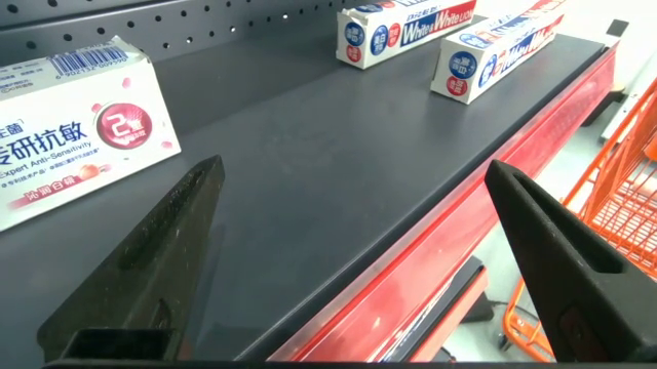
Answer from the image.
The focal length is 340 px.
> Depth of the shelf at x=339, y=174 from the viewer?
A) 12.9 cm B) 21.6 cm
B)
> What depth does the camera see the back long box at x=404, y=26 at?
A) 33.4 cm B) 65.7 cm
A)
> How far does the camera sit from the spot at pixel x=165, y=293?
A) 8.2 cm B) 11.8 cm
A)
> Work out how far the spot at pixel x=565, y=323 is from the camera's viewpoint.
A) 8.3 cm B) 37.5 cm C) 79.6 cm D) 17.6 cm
A)
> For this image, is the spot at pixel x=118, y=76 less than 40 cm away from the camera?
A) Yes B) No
A)
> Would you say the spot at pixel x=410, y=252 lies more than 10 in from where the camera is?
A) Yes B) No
B)
